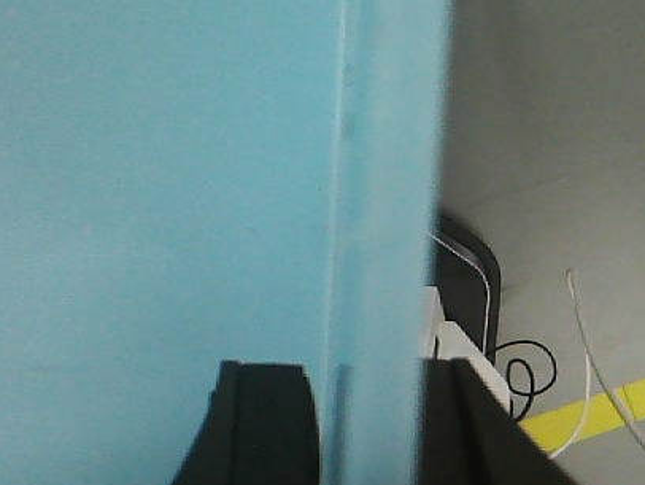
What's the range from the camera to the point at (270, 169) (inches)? 8 in
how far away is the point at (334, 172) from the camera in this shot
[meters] 0.21 m
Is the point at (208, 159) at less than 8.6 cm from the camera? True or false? false
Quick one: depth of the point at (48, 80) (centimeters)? 18 cm
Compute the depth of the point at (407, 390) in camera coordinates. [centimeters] 10 cm
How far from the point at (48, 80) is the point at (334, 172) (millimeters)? 75 mm
